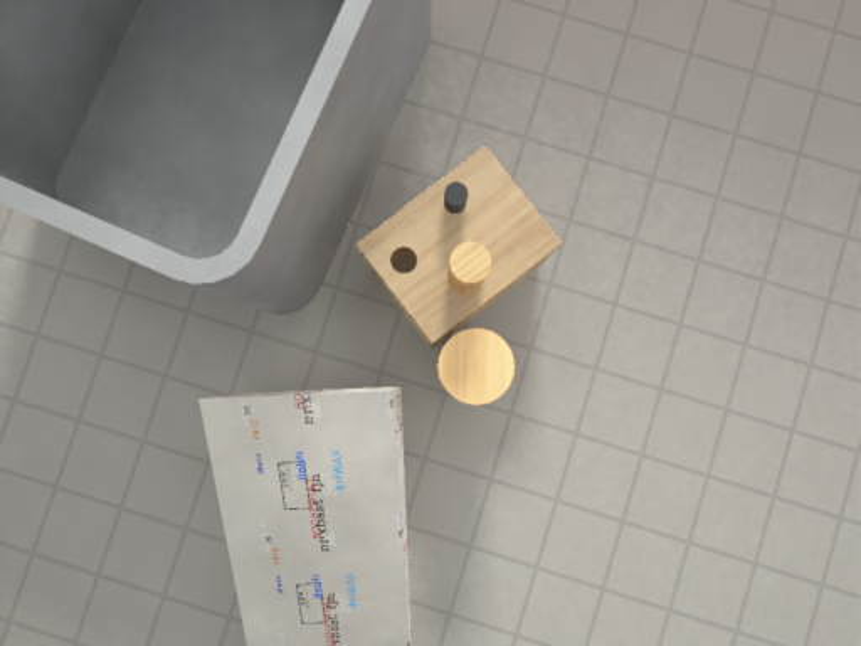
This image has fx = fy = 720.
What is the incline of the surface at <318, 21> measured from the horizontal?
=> 0°
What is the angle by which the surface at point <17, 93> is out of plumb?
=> 0°
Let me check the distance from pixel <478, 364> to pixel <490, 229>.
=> 6.4 cm
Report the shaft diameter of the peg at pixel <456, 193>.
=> 1.0 cm
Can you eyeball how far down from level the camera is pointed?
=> 86°
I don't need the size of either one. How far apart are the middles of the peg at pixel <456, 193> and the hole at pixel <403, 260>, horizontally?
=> 3.5 cm
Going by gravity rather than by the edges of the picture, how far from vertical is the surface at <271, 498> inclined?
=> 62°
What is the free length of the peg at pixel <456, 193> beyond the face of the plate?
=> 1.7 cm
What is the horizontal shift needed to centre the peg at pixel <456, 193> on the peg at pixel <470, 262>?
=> 3.4 cm
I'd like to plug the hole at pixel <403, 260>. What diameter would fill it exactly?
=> 1.2 cm
